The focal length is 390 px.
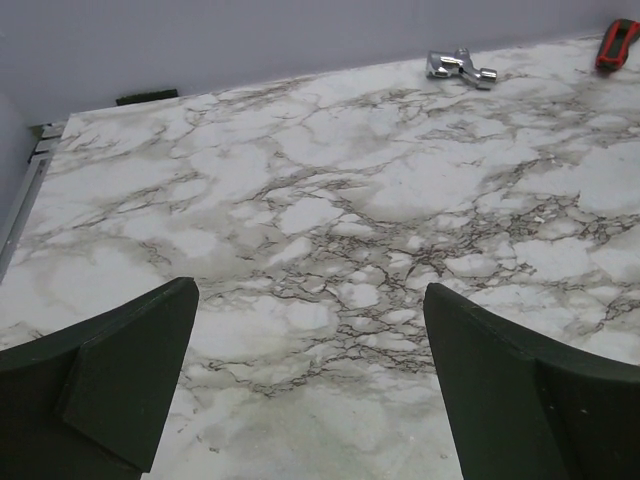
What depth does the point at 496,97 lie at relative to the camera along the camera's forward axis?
465mm

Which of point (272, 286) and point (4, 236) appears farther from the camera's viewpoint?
point (4, 236)

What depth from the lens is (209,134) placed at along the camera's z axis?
1.469ft

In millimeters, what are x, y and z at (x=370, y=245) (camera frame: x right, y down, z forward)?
(40, 1, 331)

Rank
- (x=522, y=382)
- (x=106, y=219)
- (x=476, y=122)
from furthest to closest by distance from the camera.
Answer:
(x=476, y=122)
(x=106, y=219)
(x=522, y=382)

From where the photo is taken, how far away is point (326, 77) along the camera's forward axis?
517 mm

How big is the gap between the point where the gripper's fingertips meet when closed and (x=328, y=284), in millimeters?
160

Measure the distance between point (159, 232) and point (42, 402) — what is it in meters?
0.304

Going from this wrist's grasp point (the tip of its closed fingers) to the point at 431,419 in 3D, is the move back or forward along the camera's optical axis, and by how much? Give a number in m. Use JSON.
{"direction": "forward", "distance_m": 0.090}

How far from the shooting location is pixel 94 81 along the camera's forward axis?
48.5cm

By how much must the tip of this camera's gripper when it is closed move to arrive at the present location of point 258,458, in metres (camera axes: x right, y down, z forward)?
(-0.032, 0.108, 0.082)

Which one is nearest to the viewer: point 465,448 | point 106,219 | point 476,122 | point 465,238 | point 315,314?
point 465,448

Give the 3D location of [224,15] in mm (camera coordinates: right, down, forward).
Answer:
(-116, -271, 458)

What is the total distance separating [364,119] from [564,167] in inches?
8.36

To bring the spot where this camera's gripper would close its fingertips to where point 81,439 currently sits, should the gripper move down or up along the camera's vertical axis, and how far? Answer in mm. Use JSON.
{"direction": "down", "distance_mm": 22}

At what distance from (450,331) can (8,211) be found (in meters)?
0.475

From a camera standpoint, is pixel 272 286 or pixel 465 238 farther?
pixel 465 238

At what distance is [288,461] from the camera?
0.752 ft

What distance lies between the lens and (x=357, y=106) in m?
0.467

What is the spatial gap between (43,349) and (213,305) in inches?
8.82

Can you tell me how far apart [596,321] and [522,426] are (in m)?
0.254

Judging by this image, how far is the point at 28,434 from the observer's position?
66 mm

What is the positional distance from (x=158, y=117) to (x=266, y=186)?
19.9 cm

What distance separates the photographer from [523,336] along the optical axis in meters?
0.092

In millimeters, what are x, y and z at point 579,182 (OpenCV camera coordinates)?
(242, -59, 365)

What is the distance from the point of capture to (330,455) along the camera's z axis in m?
0.230

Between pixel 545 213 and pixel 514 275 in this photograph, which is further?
pixel 545 213
